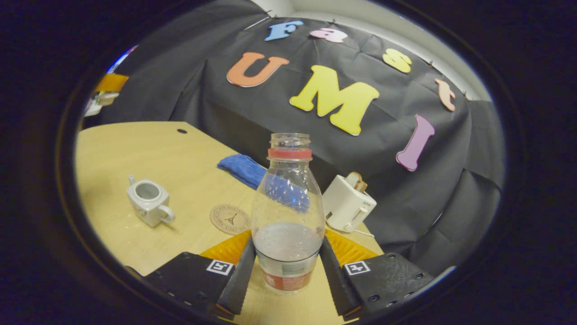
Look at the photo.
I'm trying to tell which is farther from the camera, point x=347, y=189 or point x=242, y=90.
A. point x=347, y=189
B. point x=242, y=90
B. point x=242, y=90
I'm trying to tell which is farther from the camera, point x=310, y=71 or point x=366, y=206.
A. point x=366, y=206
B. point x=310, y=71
B. point x=310, y=71
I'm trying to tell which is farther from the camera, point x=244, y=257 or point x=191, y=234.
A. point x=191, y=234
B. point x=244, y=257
A. point x=191, y=234
